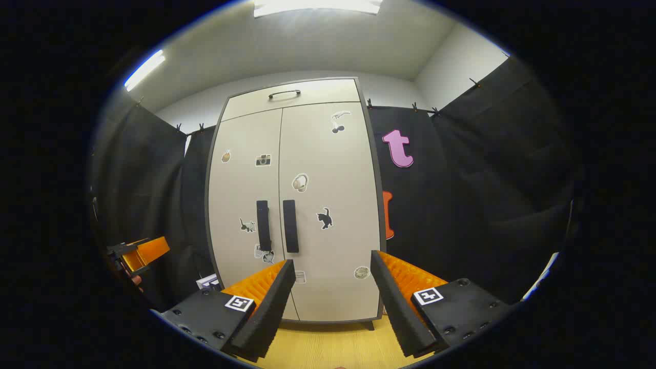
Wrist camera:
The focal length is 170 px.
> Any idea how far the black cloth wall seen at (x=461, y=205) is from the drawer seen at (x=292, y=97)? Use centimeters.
81.8 centimeters
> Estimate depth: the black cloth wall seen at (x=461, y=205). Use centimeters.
53.3 centimeters
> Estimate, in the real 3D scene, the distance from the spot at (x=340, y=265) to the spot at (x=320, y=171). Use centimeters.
28.5 centimeters
